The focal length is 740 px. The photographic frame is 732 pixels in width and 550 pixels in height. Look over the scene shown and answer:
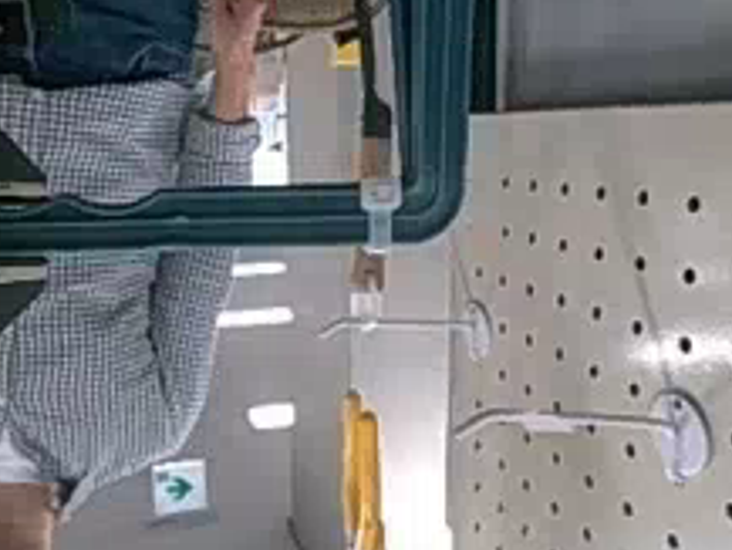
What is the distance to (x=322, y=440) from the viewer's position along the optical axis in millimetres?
2921

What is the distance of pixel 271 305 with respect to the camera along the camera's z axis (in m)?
3.50

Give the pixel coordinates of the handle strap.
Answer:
(96, 217)

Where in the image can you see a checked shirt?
(96, 335)

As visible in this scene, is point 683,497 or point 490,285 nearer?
point 683,497

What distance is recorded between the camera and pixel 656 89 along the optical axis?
0.35 metres

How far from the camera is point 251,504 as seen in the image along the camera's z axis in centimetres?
347.0

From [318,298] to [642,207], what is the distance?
3.25m

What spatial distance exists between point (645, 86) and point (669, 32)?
0.03 m

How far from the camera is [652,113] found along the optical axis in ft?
1.02

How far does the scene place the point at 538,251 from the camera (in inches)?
15.77

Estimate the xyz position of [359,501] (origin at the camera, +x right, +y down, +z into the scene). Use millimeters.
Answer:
(-5, 138, 454)

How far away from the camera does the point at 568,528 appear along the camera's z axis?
0.40 metres

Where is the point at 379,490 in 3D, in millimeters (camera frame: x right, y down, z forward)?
(7, 128, 443)

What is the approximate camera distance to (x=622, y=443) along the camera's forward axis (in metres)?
0.35

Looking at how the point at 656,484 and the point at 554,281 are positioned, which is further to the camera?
the point at 554,281

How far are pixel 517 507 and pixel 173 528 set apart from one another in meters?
3.31

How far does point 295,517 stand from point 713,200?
3.41 meters

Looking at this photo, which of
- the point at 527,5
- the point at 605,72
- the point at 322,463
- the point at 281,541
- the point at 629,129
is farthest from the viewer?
the point at 281,541
